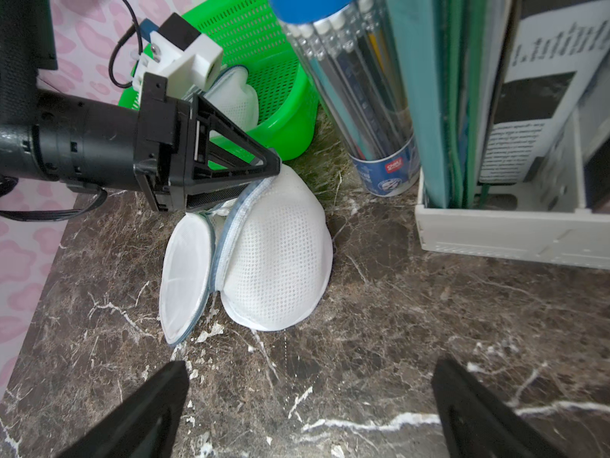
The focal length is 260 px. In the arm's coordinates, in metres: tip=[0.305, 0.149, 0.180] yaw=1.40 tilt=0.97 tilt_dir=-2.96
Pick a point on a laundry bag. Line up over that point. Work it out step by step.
Laundry bag: at (276, 253)
Going straight down, the gripper lands at: (390, 363)
Error right in the image ≈ -0.082 m
Error up in the image ≈ 0.087 m
Image right, in the arm's axes = (cos(yaw), sin(yaw)) = (cos(1.40), sin(1.40)) = (0.170, 0.985)
Image up, in the arm's axes = (-sin(yaw), cos(yaw)) = (-0.985, 0.170)
Move = error right × image right + error up × image up = -0.082 × (0.170, 0.985) + 0.087 × (-0.985, 0.170) = (-0.100, -0.066) m
Target = tip + move = (0.305, 0.149) + (-0.100, -0.066) = (0.205, 0.083) m
Distance to move = √((-0.100)² + (-0.066)²) = 0.120 m
Lined up already (within 0.02 m)? 0.120 ≥ 0.02, so no
